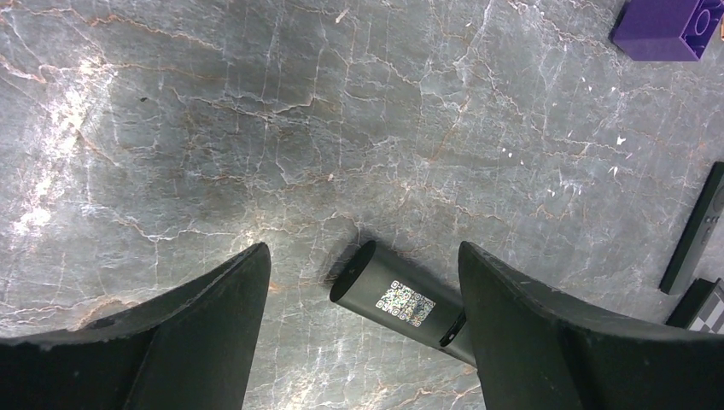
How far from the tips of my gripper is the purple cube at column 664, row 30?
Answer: 22.0 cm
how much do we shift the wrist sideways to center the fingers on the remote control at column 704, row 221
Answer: Right 35.4 cm
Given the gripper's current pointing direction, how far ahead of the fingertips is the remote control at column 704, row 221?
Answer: 14.7 cm
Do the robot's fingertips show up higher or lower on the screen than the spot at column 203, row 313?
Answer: Higher
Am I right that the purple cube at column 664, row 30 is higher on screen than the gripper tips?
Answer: Yes
